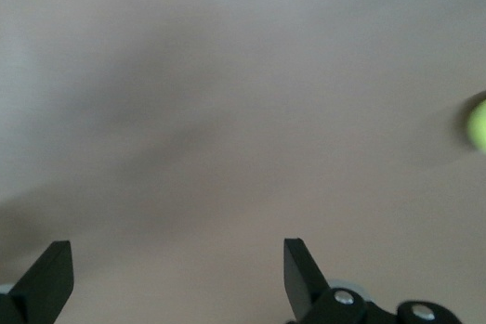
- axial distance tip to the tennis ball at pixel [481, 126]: 19 cm.
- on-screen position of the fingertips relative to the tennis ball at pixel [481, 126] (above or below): Below.
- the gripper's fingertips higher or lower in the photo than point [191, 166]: Lower.
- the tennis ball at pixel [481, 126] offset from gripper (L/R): Right 29 cm.
